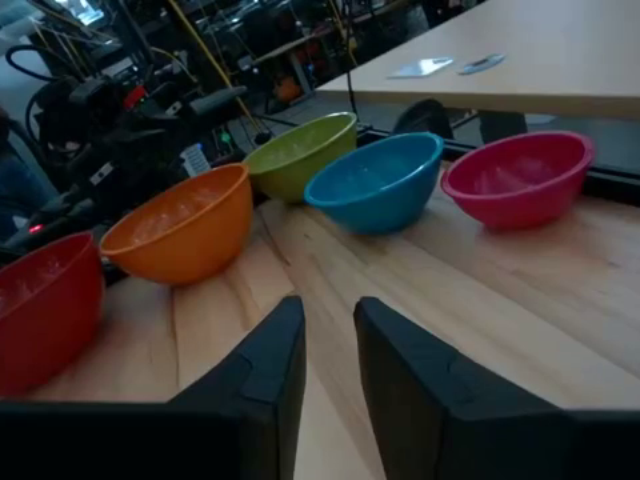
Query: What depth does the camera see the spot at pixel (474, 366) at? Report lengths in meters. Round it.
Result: 0.07 m
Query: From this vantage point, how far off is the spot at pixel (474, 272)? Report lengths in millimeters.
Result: 357 mm
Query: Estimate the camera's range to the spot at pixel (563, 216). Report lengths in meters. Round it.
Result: 0.37 m
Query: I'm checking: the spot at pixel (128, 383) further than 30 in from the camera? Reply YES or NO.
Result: NO
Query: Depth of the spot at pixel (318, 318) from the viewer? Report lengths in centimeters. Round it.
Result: 39 cm
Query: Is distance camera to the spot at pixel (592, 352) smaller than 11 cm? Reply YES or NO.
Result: NO
